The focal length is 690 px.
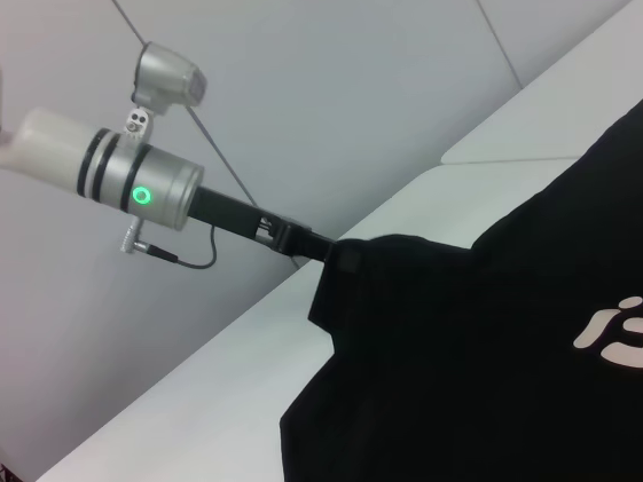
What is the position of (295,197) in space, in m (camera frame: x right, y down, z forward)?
(-0.034, -0.056, 0.882)

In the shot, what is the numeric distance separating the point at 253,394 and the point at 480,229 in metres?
0.249

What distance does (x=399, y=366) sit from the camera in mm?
491

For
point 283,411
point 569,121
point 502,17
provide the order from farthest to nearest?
point 502,17 → point 569,121 → point 283,411

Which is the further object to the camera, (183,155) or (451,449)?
(183,155)

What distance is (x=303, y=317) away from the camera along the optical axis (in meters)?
0.688

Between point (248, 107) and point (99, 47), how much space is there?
0.179m

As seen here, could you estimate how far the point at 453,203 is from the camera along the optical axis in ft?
2.367

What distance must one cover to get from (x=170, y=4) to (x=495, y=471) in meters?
0.639

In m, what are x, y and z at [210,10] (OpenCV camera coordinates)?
(-0.129, -0.267, 0.808)

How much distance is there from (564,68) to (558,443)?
66.0 cm

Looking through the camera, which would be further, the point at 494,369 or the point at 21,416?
the point at 21,416

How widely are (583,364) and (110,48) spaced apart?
614mm

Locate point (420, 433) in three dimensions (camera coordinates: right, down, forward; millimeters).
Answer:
(59, 114, 414)

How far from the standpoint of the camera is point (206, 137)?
0.835 m

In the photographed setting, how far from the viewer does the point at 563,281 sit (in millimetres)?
464

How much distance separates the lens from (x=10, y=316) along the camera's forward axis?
0.783 meters

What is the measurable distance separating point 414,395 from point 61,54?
21.72 inches

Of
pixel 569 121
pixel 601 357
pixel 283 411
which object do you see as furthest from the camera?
pixel 569 121

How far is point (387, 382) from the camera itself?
1.578 ft

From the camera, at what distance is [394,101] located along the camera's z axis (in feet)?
2.951

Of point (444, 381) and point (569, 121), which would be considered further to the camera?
point (569, 121)

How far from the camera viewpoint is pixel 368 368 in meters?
0.514
